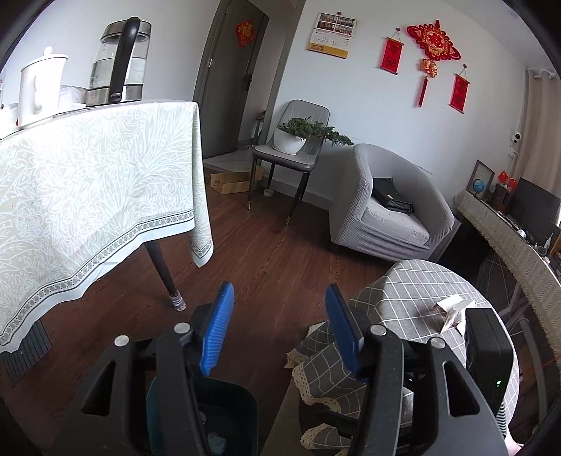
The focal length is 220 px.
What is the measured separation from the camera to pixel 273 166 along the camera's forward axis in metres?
1.70

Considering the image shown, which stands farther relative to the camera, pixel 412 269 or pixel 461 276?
pixel 461 276

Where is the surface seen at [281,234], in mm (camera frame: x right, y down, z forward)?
(18, 15, 1358)

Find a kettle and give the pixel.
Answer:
[119,67]

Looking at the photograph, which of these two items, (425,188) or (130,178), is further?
(425,188)

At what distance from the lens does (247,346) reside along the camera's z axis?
0.70 meters

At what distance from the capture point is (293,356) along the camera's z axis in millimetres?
608

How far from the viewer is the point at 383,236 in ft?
3.63

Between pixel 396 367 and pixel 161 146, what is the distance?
435 millimetres

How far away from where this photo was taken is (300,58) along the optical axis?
4.246 ft

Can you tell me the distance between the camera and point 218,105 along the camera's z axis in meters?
2.05

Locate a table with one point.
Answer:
[88, 182]

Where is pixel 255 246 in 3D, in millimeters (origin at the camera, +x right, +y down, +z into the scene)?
(-131, 80, 1199)

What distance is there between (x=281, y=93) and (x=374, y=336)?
6.022ft

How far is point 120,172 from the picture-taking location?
277mm

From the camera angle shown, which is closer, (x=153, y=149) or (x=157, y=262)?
(x=153, y=149)

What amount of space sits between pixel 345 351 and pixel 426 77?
1.90 metres

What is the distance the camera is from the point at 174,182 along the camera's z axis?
39.5 centimetres

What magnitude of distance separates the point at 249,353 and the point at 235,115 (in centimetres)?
261.3
